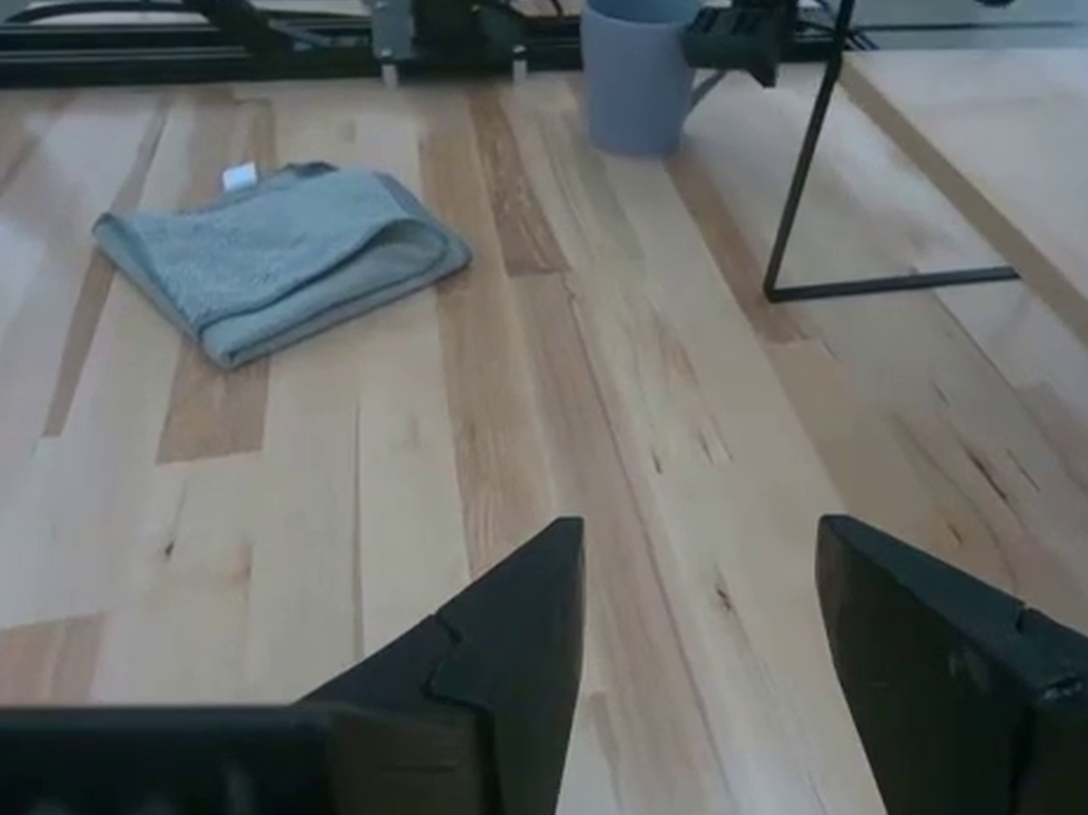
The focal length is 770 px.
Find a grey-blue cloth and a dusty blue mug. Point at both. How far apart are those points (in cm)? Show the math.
Grey-blue cloth: at (309, 246), depth ≈ 44.2 cm
Dusty blue mug: at (644, 93), depth ≈ 54.1 cm
Gap in the image plane ≈ 23.4 cm
Depth gap = 54.1 − 44.2 = 9.9 cm
Distance = √(gap in the image plane² + depth gap²) = √(23.4² + 9.9²) = 25.4 cm
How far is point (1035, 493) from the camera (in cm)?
37.7
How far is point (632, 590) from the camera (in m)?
0.32
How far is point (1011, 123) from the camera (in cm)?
32.1
